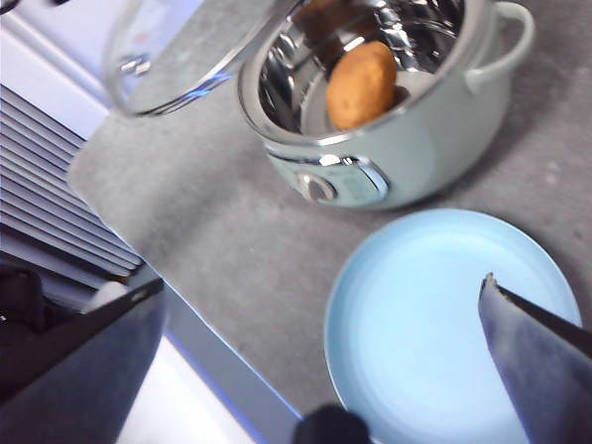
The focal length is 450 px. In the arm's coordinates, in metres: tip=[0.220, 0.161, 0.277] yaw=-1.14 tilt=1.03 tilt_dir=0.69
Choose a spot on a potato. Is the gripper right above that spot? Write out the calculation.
Potato: at (362, 85)
Where the gripper would land: (463, 425)
Offset right in the image ≈ -0.028 m
Offset up in the image ≈ 0.266 m
Image right, in the arm's axes = (cos(yaw), sin(yaw)) = (cos(-1.14), sin(-1.14)) = (0.418, -0.909)
Image up, in the arm's axes = (-sin(yaw), cos(yaw)) = (0.909, 0.418)
Move = offset right · image right + offset up · image up = -0.028 · (0.418, -0.909) + 0.266 · (0.909, 0.418) = (0.230, 0.137) m
Goal = tip + move = (0.220, 0.161) + (0.230, 0.137) = (0.450, 0.298) m
Distance to move = √(0.230² + 0.137²) = 0.268 m
Lined up (within 0.02 m)? 0.268 ≥ 0.02, so no
